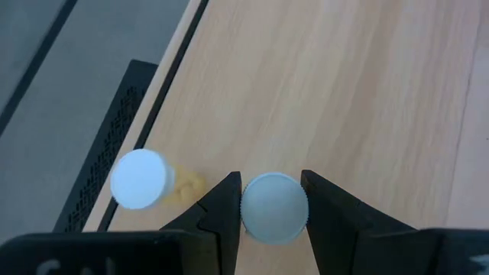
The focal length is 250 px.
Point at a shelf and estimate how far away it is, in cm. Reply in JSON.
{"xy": [321, 85], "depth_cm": 17.4}
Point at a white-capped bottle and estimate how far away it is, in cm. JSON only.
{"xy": [274, 208], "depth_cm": 9.1}
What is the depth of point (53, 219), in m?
1.143
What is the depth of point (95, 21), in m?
1.398
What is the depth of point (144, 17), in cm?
135.8
